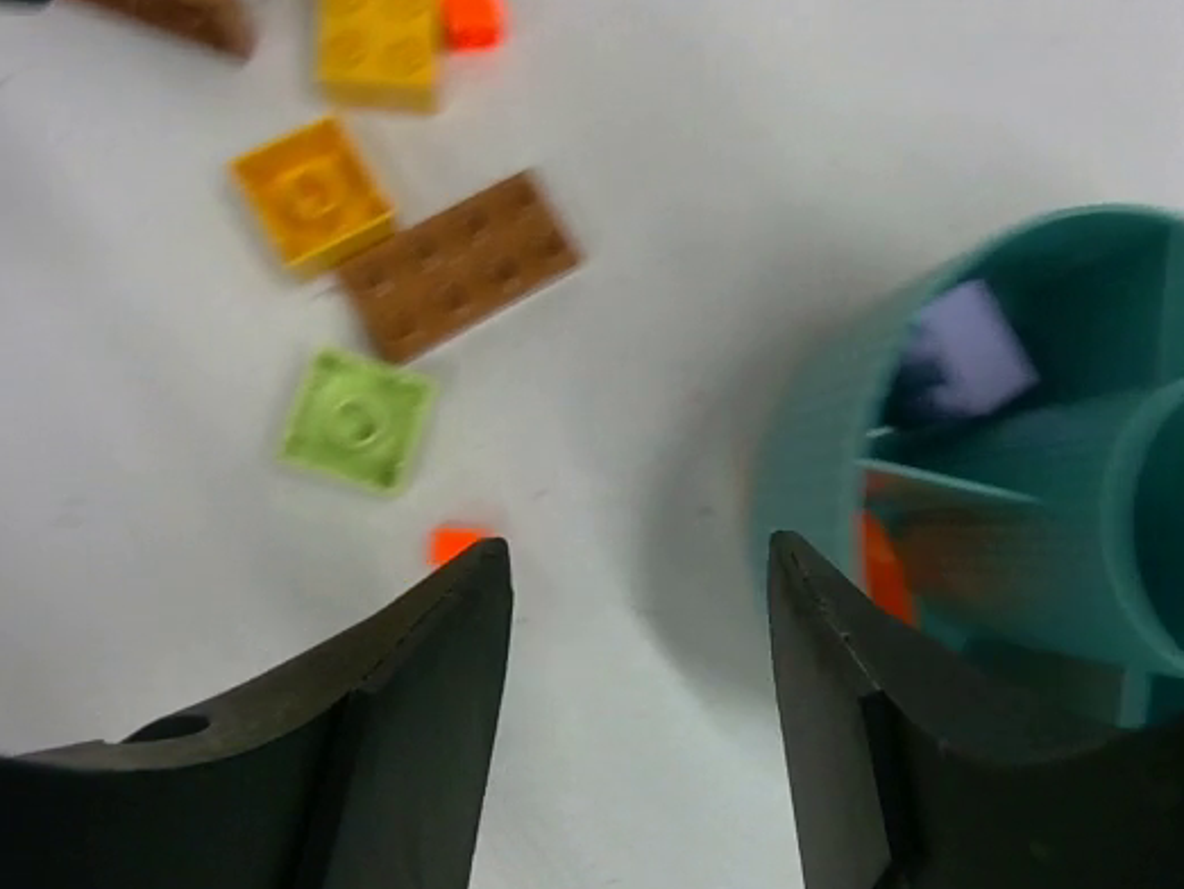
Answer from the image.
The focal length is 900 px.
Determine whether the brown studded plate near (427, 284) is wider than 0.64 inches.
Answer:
yes
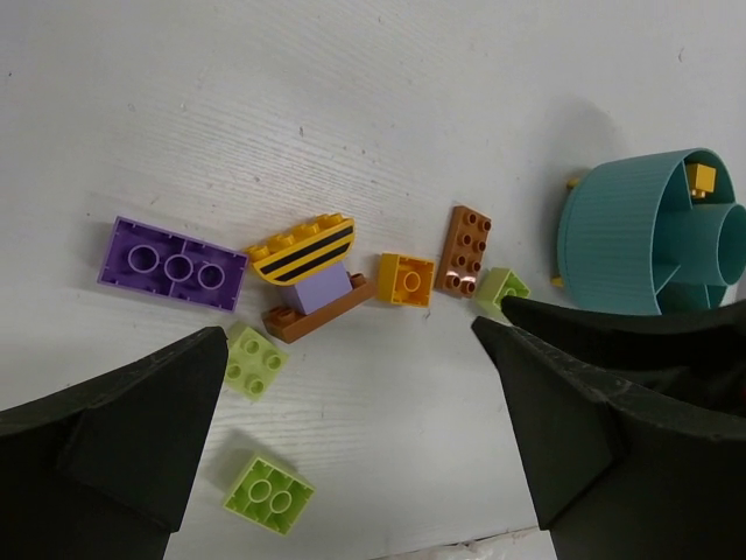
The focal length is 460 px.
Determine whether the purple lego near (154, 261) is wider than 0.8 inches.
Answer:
yes
